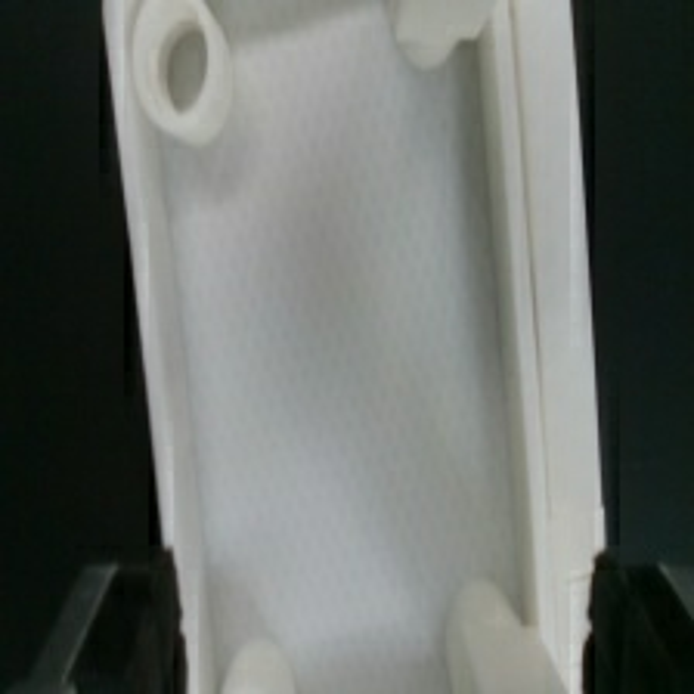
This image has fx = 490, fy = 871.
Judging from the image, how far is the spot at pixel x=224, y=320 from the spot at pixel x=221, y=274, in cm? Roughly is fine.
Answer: 1 centimetre
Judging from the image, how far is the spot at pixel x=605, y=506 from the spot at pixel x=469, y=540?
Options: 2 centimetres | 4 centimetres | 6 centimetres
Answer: 6 centimetres
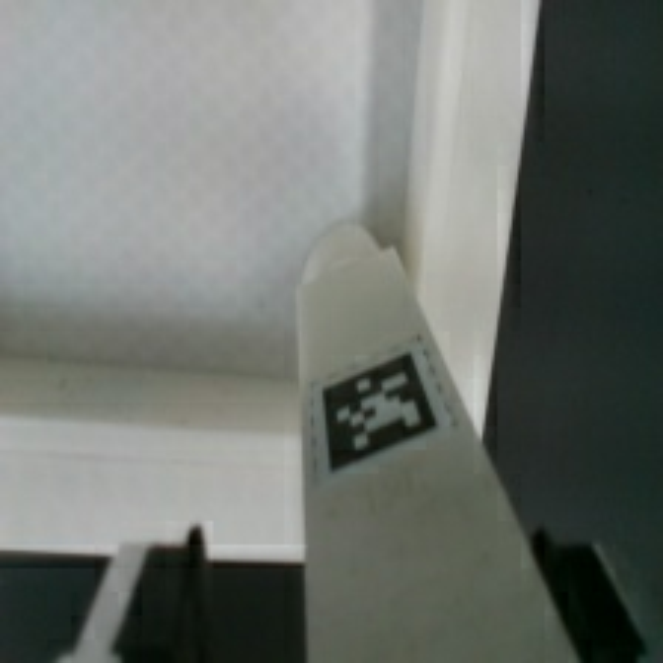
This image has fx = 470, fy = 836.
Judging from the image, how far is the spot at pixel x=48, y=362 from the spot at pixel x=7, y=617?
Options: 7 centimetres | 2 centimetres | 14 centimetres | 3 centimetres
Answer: 7 centimetres
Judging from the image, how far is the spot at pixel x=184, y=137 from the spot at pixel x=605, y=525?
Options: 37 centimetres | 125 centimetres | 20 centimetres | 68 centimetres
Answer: 20 centimetres
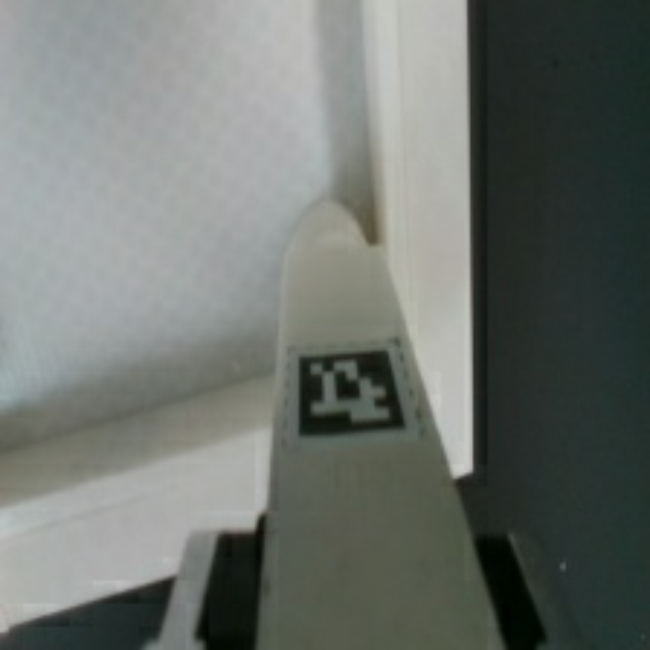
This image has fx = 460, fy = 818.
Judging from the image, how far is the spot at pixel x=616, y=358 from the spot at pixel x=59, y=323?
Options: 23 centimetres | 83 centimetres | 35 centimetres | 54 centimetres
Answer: 23 centimetres
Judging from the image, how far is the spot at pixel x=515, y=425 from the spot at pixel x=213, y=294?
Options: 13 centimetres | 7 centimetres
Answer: 13 centimetres
